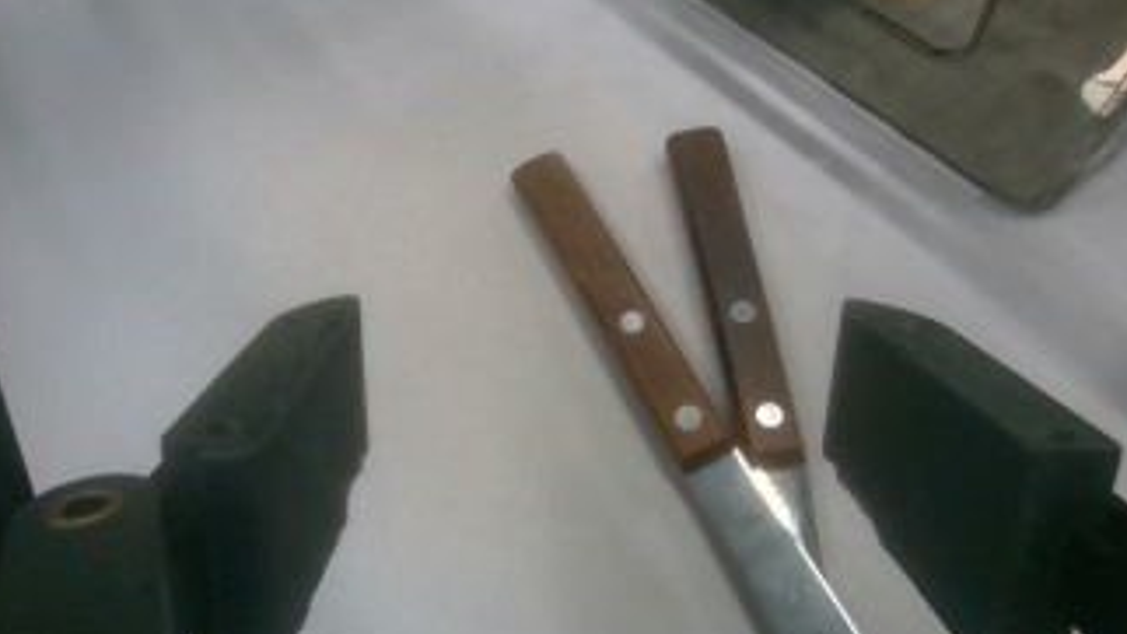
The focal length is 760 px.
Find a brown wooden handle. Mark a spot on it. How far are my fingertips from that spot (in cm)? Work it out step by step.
Where the fingertips would meet: pixel (587, 353), depth ≈ 11.2 cm
Brown wooden handle: pixel (635, 331), depth ≈ 18.2 cm
Forward = object depth − fingertip depth = 18.2 − 11.2 = 7.0 cm
Right of the fingertips ≈ 1.7 cm
Down from the fingertips ≈ 0.0 cm
Straight-line distance = √(forward² + right² + down²) = √(7.0² + 1.7² + 0.0²) = 7.2 cm
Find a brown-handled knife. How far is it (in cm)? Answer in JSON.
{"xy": [799, 614], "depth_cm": 14.9}
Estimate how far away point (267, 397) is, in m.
0.076
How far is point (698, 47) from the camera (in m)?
0.244
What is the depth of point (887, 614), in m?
0.154
